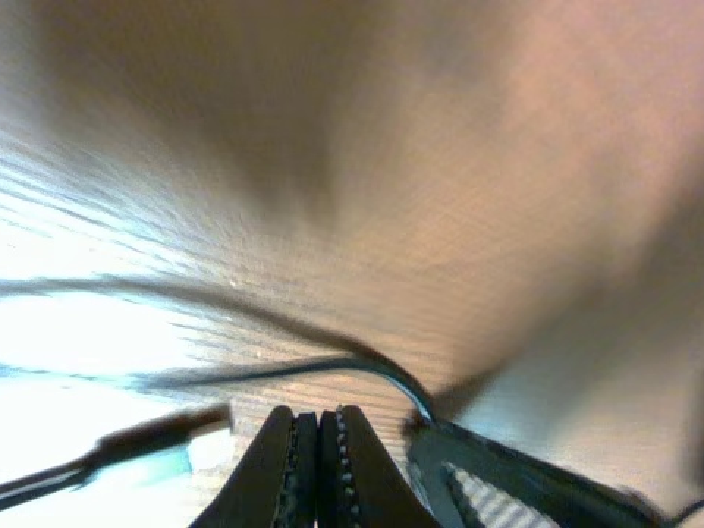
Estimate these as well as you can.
Which object, point <672, 357> or point <629, 323>, has more distance to the camera?
=> point <672, 357>
How far do you reckon point <698, 159> is from point <672, 357> (inches)?
=> 4.4 in
So how far away from us is point <430, 395> in this picture (inches)?
=> 7.0 in
Let me know the depth of point <481, 90>. (in inches)
=> 4.9 in
Who's closer to the camera, point <698, 159> or point <25, 35>?
=> point <25, 35>
